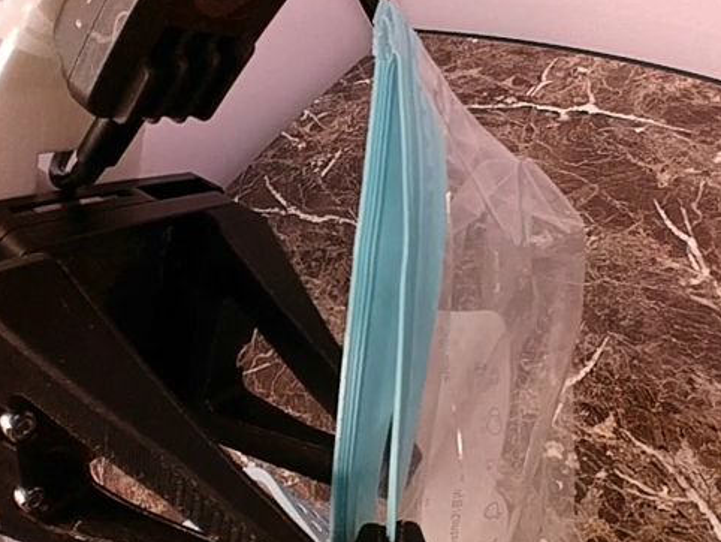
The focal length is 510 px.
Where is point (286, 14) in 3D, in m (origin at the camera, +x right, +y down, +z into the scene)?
(-0.103, -0.346, 0.632)

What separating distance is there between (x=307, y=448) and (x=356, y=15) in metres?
0.714

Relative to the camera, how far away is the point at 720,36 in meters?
0.364

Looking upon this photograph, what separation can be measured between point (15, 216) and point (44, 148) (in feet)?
0.066

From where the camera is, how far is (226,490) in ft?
0.240

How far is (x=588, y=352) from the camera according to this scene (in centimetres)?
30.5

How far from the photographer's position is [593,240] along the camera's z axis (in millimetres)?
353

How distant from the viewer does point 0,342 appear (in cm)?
6.7

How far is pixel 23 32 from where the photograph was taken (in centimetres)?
8.0

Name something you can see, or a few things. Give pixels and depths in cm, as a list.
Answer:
- zipper (395, 253): 8.7 cm

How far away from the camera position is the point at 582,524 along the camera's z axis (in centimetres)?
24.6

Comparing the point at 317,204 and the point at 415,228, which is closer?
the point at 415,228

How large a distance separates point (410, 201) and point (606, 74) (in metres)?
0.468

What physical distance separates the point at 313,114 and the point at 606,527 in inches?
22.12

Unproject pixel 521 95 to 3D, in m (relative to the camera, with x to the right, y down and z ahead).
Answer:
(0.161, -0.180, 0.483)

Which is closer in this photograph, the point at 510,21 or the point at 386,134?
the point at 386,134

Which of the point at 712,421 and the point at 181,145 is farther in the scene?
the point at 181,145

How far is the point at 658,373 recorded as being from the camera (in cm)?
27.5
